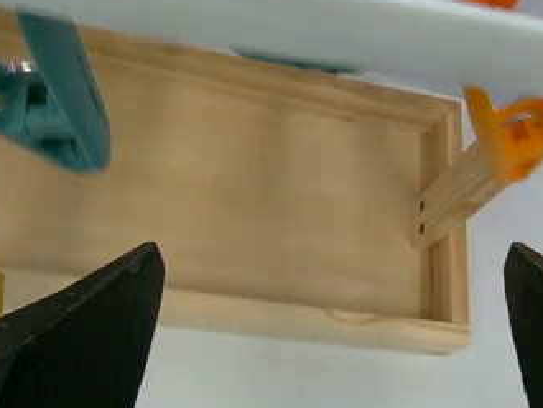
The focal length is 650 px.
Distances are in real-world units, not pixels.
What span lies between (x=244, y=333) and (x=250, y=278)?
4.7 cm

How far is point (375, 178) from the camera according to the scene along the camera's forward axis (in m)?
0.614

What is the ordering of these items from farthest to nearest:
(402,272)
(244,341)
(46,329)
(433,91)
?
1. (433,91)
2. (402,272)
3. (244,341)
4. (46,329)

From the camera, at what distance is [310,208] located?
0.590 m

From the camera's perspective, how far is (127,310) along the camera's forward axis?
0.427 feet

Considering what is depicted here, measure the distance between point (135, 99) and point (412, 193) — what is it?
273 mm

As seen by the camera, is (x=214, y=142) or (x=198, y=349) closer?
(x=198, y=349)

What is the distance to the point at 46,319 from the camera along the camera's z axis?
102 mm

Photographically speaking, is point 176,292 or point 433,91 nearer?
point 176,292

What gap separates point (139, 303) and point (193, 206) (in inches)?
17.17

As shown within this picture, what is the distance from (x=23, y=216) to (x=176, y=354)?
166 mm

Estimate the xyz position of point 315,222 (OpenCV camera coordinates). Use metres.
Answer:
(0.040, 0.017, 0.585)

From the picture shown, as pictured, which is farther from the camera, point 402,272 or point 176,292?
point 402,272

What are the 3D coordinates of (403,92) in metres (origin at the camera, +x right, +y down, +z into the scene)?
(0.127, -0.107, 0.605)

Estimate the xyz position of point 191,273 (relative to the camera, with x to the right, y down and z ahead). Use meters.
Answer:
(-0.064, 0.057, 0.547)

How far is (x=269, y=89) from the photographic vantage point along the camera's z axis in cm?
60.4

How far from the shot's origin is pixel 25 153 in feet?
1.846

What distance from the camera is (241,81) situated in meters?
0.599

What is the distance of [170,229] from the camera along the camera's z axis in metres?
0.558

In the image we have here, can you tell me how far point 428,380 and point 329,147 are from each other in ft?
0.759

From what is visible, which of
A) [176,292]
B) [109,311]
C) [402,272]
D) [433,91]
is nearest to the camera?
[109,311]

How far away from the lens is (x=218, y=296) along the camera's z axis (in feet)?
1.626

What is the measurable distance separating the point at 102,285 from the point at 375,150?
0.529m
